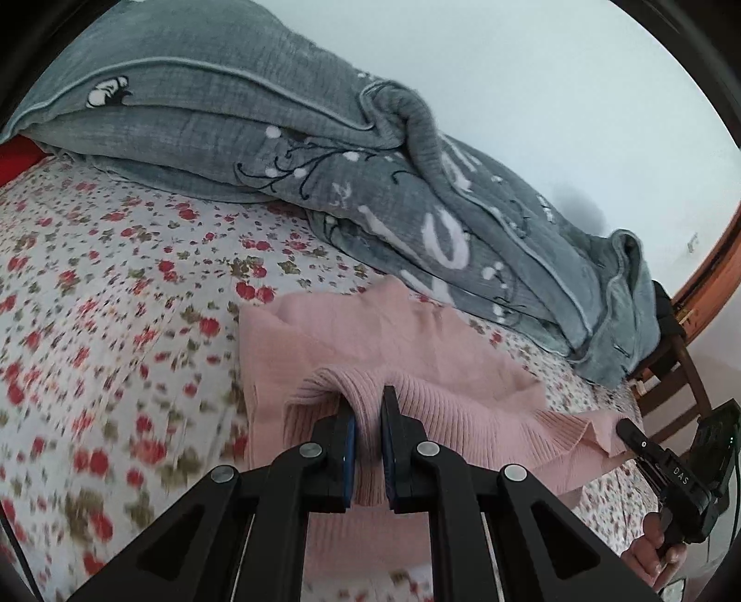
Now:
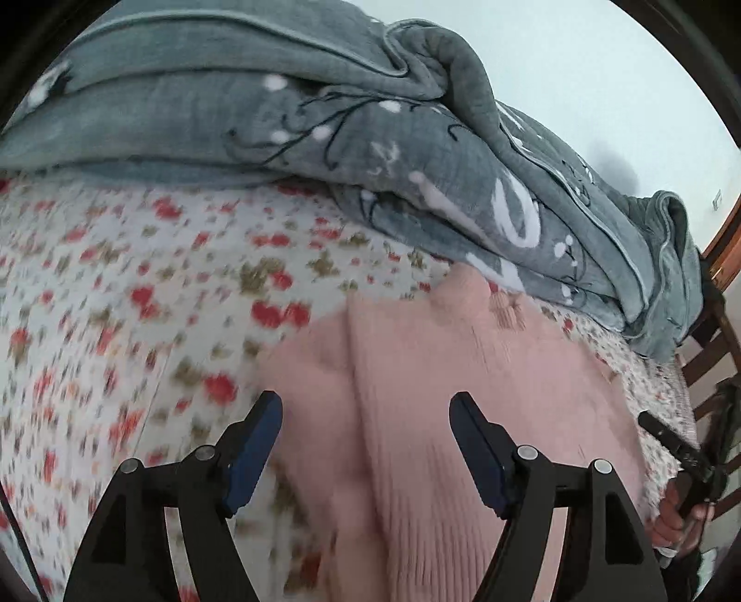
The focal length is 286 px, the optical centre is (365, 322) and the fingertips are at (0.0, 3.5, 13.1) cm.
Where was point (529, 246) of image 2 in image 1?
[456, 268]
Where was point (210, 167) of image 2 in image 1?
[221, 184]
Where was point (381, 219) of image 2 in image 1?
[337, 238]
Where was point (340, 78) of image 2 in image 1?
[318, 132]
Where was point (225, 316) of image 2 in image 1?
[219, 287]
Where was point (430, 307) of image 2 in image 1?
[360, 301]
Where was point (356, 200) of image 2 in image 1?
[322, 222]
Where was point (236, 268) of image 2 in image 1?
[230, 260]
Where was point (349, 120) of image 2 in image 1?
[320, 165]
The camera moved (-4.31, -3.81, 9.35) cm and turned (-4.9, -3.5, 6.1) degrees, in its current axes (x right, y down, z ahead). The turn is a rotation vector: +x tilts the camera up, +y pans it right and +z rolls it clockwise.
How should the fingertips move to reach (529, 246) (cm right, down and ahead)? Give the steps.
Same point in image 1: (456, 268)
Lens distortion: too large to triangulate
Depth by eye ≈ 28.0 cm
Right of the camera ≈ 18.7 cm
Down from the camera ≈ -8.6 cm
Offset = (right, down, depth) - fingertips = (18.7, -8.6, 28.0) - (0.0, 3.5, 13.1) = (18.7, -12.1, 14.9) cm
Would the fingertips close on that exact spot? no
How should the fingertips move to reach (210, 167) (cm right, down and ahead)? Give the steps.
Same point in image 1: (221, 184)
Lens distortion: too large to triangulate
Depth by eye ≈ 21.5 cm
Right of the camera ≈ -14.8 cm
Down from the camera ≈ -14.8 cm
Offset = (right, down, depth) - fingertips = (-14.8, -14.8, 21.5) - (0.0, 3.5, 13.1) = (-14.8, -18.3, 8.4) cm
Would the fingertips close on that exact spot? no
